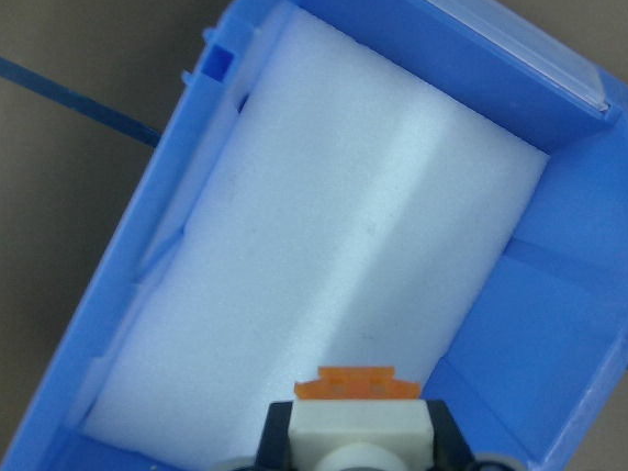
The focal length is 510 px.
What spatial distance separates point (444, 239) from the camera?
1.022 feet

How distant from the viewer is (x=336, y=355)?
1.023ft

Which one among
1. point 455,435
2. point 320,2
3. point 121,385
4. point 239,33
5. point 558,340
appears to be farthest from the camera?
point 121,385

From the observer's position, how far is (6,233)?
30.0cm

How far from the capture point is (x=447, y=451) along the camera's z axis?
0.410ft

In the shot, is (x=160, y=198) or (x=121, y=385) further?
(x=121, y=385)

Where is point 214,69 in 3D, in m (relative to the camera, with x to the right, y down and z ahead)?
(-0.034, -0.057, 0.176)

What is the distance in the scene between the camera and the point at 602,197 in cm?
25.7

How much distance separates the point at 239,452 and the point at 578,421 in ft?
0.639

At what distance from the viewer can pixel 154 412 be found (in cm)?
30.7

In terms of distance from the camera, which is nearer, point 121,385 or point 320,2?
point 320,2

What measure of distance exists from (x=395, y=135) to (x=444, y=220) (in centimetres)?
5.9

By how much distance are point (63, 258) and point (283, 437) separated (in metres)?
0.228

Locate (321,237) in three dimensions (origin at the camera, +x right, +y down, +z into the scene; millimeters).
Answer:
(4, 1, 306)

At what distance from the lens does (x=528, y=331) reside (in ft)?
0.875

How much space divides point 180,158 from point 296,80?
13.2 centimetres

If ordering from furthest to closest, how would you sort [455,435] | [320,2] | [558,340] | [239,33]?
[320,2] → [558,340] → [239,33] → [455,435]

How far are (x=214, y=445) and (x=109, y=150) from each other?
0.620ft

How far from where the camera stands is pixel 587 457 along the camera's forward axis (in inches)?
14.56

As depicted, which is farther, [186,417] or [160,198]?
[186,417]

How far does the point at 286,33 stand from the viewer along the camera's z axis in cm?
28.9

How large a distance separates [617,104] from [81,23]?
293mm

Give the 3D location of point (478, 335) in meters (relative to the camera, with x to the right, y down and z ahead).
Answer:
(0.098, 0.060, 0.302)
